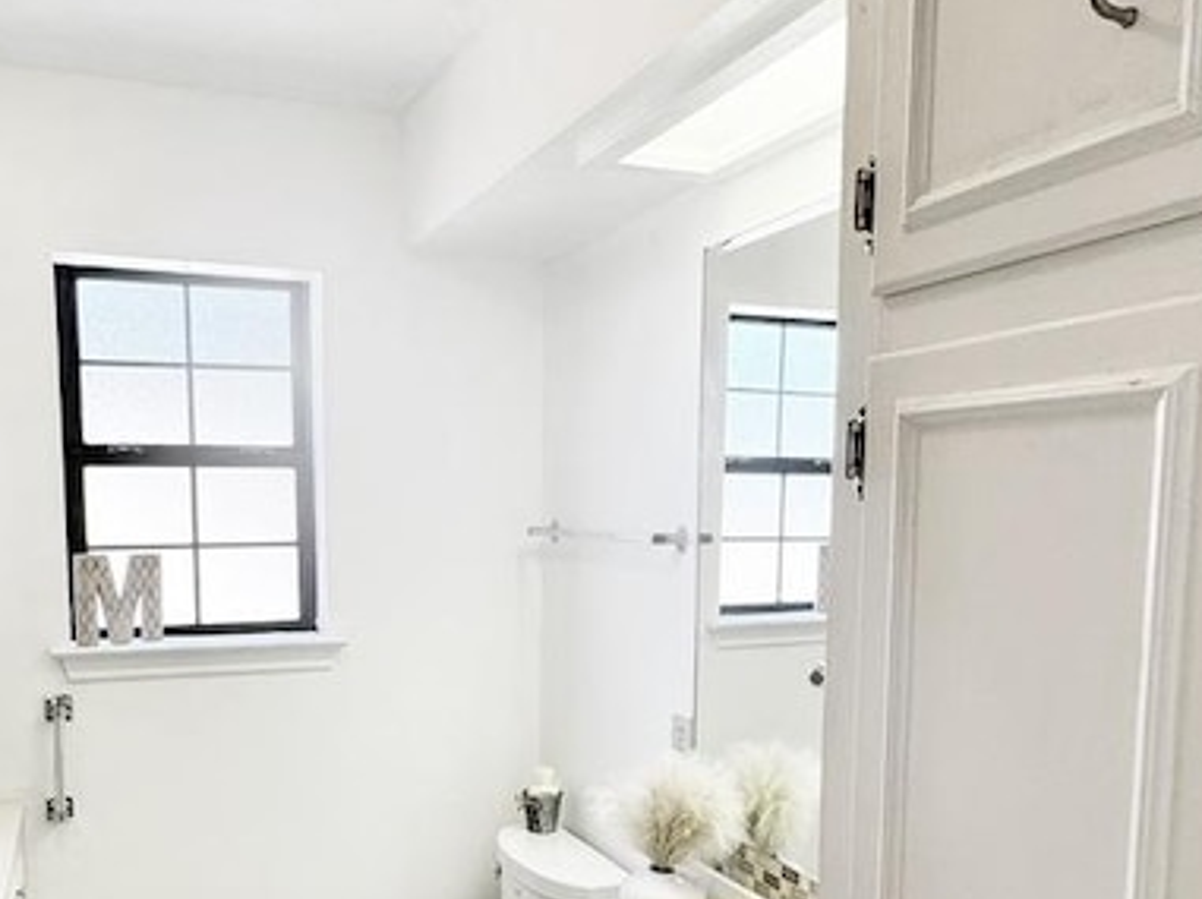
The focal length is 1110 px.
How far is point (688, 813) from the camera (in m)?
2.059
